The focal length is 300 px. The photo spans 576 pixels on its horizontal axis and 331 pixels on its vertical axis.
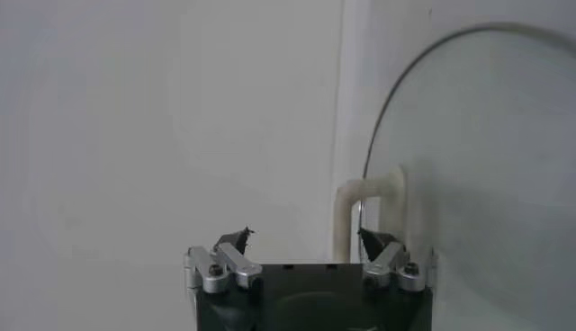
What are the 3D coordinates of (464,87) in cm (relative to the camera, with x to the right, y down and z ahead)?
(11.5, -5.2, 19.3)

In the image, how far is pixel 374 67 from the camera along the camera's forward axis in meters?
0.344

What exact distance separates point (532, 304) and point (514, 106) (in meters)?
0.100

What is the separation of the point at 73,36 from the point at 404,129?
486 mm

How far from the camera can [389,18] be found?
308 mm

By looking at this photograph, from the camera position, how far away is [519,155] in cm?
15.1

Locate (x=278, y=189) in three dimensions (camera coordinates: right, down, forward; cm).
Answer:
(-1.9, 3.9, 51.0)

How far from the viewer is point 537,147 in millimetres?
141

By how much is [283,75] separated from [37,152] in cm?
39.7

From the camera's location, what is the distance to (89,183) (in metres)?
0.460

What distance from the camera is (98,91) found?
1.473ft

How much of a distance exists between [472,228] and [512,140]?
60 millimetres

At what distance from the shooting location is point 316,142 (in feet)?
1.672

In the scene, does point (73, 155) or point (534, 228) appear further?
point (73, 155)

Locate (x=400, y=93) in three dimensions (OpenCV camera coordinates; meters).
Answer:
(0.106, -0.070, 0.280)

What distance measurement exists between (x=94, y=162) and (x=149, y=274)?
203 mm

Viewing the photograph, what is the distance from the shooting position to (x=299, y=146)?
50.6 centimetres

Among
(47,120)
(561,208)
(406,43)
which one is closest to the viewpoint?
(561,208)

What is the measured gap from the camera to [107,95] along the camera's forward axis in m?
0.452

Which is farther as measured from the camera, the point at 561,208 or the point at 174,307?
the point at 174,307

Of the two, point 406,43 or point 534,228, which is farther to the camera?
point 406,43

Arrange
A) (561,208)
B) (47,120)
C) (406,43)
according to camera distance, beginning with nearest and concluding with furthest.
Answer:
(561,208), (406,43), (47,120)

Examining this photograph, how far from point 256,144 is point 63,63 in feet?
1.019
